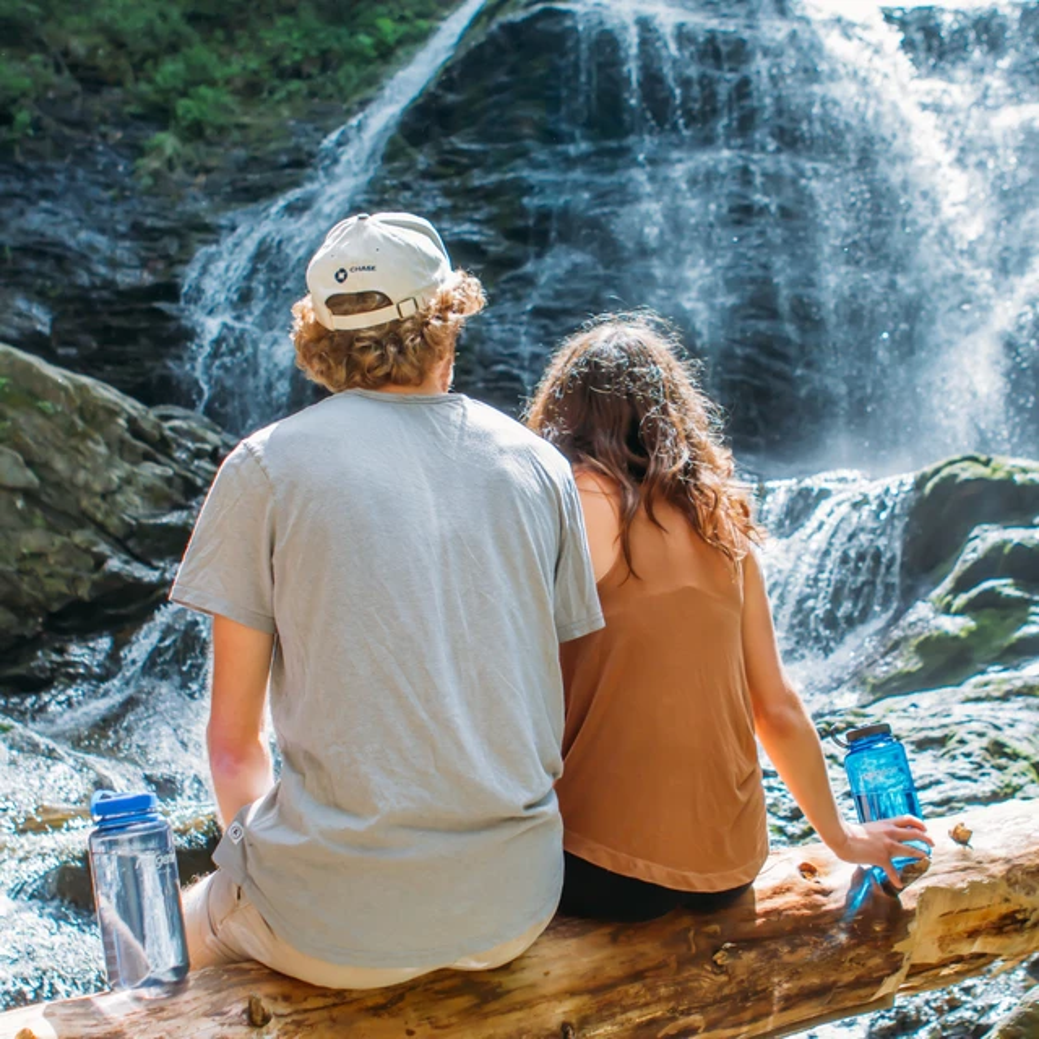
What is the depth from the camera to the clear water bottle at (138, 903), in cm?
210.7
